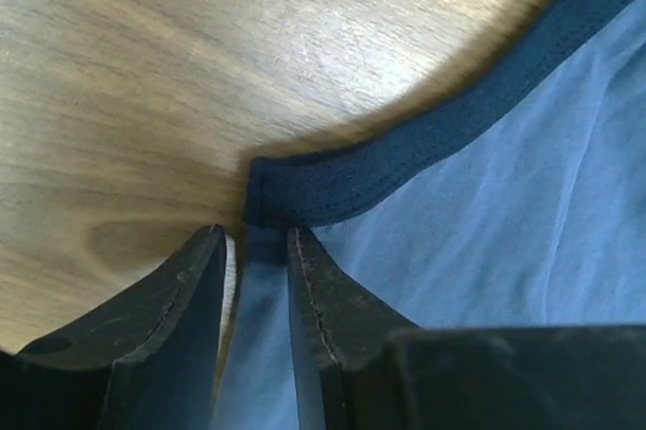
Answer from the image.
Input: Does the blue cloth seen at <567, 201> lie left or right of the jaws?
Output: right
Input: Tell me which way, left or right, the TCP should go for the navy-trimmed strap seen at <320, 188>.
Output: right
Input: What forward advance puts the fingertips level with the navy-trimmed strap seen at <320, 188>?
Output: 12 millimeters
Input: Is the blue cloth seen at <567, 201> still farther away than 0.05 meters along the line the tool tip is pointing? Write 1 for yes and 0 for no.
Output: 0
